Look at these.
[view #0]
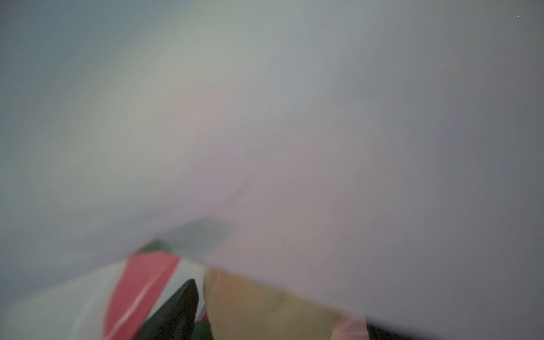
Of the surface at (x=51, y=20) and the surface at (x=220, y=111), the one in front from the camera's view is the surface at (x=220, y=111).
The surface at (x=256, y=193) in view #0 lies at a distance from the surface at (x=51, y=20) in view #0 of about forty-six centimetres.
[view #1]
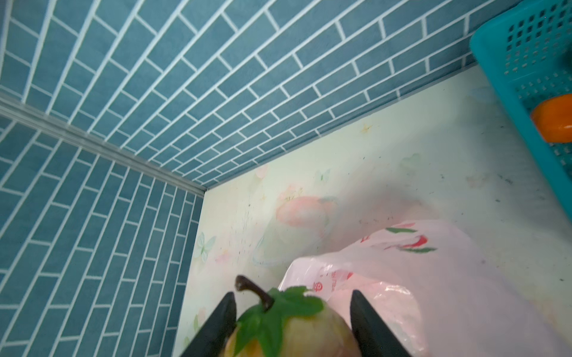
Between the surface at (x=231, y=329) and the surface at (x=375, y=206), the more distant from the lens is the surface at (x=375, y=206).
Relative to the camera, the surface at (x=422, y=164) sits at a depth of thirty-eight centimetres.
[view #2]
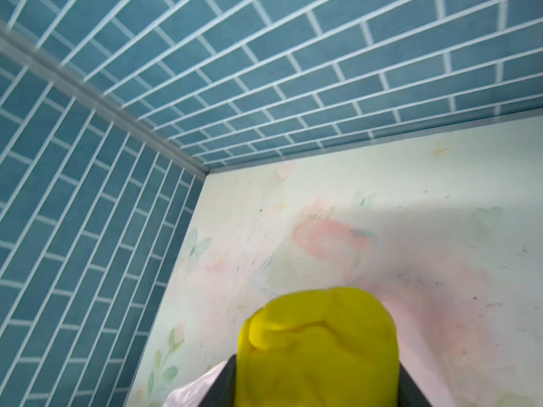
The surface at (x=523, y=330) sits twenty-seven centimetres from the camera.
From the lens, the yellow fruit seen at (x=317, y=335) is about seven centimetres away.
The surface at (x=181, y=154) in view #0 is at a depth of twenty-one centimetres.
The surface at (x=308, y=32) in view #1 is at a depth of thirty-seven centimetres.
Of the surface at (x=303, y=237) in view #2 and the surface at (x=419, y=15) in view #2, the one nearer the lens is the surface at (x=419, y=15) in view #2.
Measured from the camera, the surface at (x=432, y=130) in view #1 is forty centimetres away.
